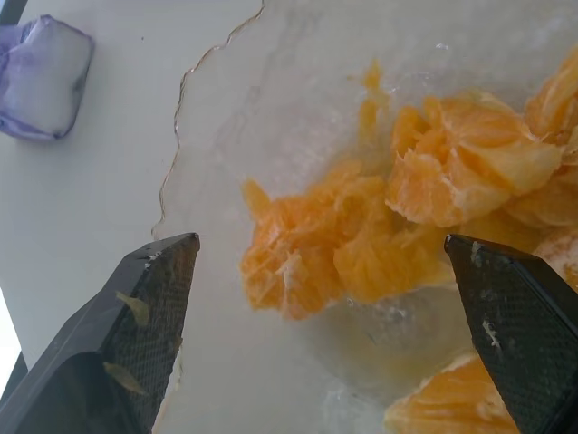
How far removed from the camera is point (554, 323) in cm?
6.0

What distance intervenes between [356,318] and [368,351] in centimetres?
1.3

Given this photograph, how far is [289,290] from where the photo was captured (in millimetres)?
140

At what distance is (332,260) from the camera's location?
135 millimetres

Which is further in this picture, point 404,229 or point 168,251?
point 404,229

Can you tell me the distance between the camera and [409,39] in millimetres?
161

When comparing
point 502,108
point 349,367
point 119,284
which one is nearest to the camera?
point 119,284

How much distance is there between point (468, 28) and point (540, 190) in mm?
87

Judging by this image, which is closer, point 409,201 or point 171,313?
point 171,313

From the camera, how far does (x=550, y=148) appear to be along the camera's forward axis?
9.4cm

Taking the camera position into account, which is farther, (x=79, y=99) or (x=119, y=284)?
(x=79, y=99)

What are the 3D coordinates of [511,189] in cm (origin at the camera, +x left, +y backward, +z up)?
(-6.1, -9.7, 0.7)

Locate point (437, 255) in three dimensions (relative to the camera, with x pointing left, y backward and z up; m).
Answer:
(-0.049, -0.118, -0.013)

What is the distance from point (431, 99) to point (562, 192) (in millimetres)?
52

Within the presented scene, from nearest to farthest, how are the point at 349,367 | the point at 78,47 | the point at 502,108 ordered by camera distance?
the point at 502,108
the point at 349,367
the point at 78,47

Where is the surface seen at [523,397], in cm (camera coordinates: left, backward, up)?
(-4.5, -6.8, -3.5)

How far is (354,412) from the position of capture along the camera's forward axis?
13.3cm

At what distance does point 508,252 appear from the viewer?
0.257 feet

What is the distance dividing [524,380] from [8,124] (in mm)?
390

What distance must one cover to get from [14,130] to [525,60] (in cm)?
37.3

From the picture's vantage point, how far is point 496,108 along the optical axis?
11.0 centimetres

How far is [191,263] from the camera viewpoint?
98mm
